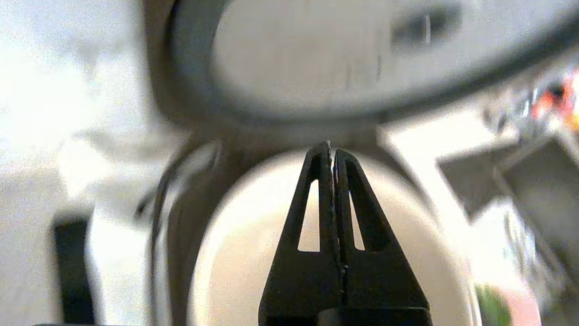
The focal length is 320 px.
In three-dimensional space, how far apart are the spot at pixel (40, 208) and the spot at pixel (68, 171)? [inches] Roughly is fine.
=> Roughly 2in.
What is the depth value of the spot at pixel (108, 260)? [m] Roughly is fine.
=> The camera is 0.36m from the spot at pixel (108, 260).
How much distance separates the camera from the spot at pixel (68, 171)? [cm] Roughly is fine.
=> It's 37cm away.
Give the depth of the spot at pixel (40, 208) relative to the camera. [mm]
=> Approximately 366mm.
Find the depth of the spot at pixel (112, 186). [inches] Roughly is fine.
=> Approximately 15in.
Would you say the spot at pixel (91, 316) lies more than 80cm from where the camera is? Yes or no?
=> No.
